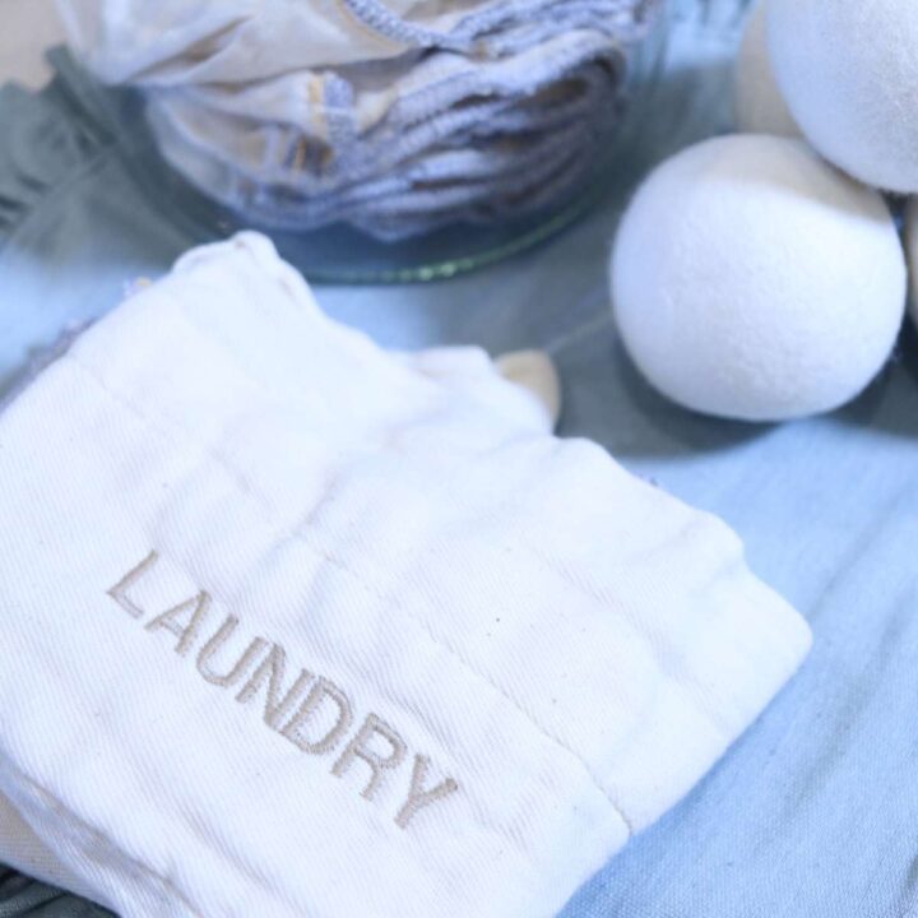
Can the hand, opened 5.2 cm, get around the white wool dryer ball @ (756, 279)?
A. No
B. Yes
A.
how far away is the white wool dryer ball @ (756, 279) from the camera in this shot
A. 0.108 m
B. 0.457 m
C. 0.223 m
B.
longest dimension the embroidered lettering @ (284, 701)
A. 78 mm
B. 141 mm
A.
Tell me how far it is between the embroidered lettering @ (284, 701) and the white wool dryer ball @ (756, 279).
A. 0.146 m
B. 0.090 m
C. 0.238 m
A.
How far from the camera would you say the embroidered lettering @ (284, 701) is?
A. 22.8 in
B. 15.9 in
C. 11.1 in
B.
